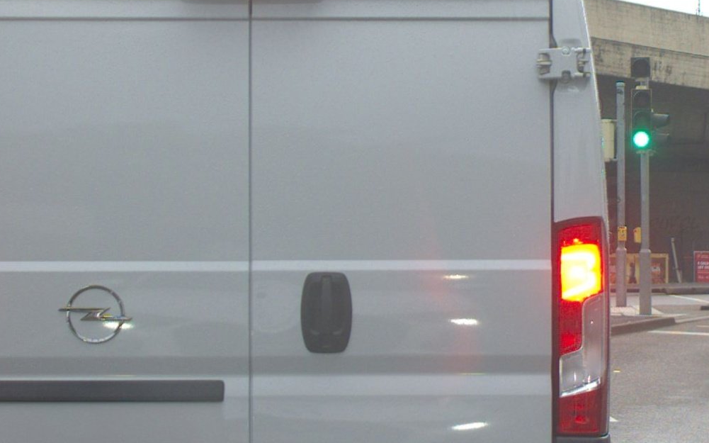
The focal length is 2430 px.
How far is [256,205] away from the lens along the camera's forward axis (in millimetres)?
6679

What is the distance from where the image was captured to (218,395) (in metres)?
6.71

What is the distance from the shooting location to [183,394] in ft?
21.9

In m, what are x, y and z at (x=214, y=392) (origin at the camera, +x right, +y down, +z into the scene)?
(-0.39, 0.47, 6.71)

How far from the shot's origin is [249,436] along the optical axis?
22.0 feet

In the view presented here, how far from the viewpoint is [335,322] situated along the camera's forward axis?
6.66 meters

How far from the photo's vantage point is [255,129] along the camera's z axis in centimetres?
669

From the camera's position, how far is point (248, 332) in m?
6.70

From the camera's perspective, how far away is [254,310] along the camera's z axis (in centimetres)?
668

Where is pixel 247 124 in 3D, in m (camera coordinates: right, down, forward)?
(-0.30, -0.27, 6.72)

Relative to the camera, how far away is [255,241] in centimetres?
668

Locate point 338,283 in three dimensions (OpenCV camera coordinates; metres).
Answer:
(-0.05, 0.17, 6.68)
